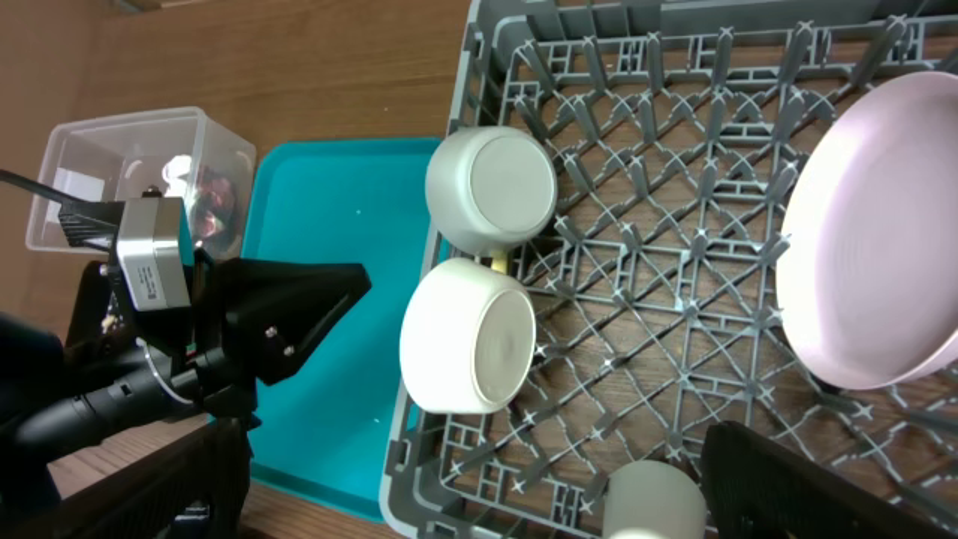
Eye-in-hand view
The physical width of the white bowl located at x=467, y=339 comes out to 10.1 cm.
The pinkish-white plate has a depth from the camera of 30.7 cm.
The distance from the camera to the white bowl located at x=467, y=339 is 34.2 cm.
